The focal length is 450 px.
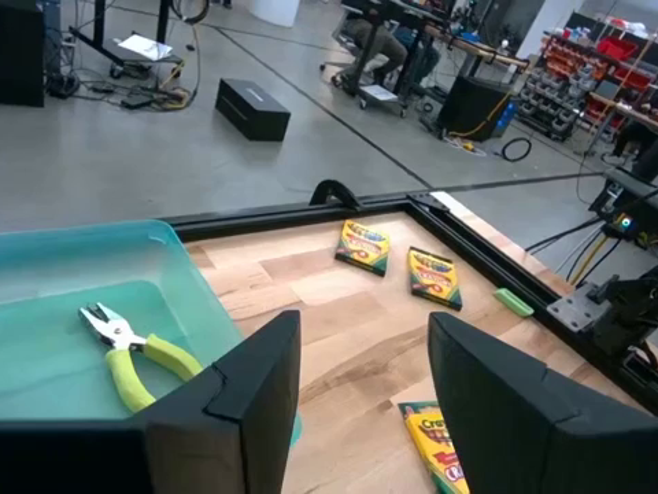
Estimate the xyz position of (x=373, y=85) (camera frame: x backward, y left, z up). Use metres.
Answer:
(-4.415, -0.440, 1.596)

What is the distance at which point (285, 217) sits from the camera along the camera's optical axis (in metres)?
0.610

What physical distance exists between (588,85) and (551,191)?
2.076 metres

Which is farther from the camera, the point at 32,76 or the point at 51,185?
the point at 32,76

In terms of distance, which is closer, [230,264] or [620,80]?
[230,264]

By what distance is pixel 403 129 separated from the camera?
13.768 feet

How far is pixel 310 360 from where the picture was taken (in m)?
0.433

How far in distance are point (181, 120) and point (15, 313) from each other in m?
2.691

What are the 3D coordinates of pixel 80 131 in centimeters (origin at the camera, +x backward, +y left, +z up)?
(-231.4, 131.0, 61.0)

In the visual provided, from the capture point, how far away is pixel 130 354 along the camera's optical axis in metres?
0.364

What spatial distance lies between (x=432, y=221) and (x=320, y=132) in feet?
9.289

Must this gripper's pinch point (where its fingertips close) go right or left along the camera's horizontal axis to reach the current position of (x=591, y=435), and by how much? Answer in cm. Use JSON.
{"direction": "right", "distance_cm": 2.2}

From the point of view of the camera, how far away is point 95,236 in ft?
1.266

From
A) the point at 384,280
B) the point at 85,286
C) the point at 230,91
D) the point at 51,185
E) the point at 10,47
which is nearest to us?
the point at 85,286

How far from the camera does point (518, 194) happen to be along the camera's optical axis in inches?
147.84

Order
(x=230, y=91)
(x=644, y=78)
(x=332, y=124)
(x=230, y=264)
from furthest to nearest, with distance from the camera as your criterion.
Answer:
(x=644, y=78)
(x=332, y=124)
(x=230, y=91)
(x=230, y=264)

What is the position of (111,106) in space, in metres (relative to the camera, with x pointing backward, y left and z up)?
(-2.666, 1.315, 0.850)

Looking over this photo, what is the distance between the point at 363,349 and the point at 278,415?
0.400 m

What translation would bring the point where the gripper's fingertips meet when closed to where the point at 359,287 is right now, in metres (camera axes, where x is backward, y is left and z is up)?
(-0.448, -0.029, -0.031)

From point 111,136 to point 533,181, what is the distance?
140.99 inches

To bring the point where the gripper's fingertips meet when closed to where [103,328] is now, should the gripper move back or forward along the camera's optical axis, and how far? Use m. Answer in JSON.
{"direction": "forward", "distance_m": 0.254}

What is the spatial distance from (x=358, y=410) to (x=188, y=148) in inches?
95.17

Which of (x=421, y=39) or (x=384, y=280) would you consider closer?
(x=384, y=280)

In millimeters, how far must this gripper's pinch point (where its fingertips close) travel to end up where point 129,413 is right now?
290

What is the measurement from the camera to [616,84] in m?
5.218

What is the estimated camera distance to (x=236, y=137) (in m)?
2.883

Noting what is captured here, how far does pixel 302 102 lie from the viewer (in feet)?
12.680
